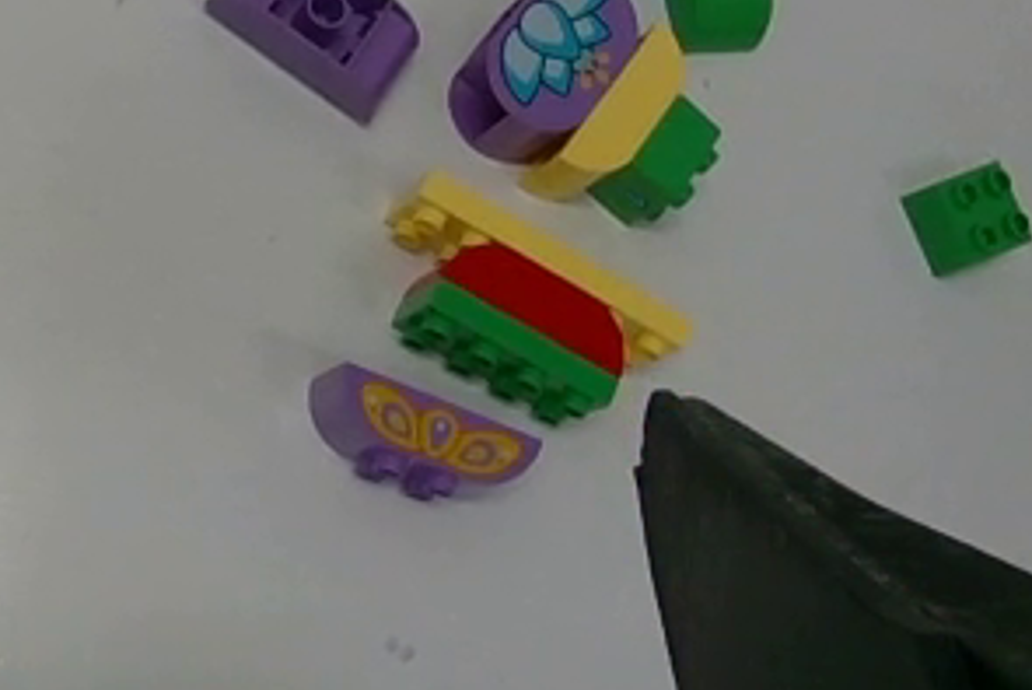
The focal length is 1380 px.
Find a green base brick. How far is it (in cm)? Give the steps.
Location: (442, 320)
Opposite edges: (402, 299), (598, 409)
Span in pixels = √((598 - 402)² + (409 - 299)²) = 225 px
True span ≈ 6.6 cm
Depth = focal length × true span / span in pixels = 1380 × 6.6 / 225 = 40.5 cm
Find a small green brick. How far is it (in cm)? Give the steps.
Location: (970, 222)
Opposite edges: (918, 241), (1014, 199)
Span in pixels = √((1014 - 918)² + (241 - 199)²) = 105 px
True span ≈ 3.7 cm
Depth = focal length × true span / span in pixels = 1380 × 3.7 / 105 = 48.6 cm
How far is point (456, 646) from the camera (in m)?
0.404
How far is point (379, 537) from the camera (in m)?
0.405
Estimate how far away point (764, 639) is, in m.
0.108
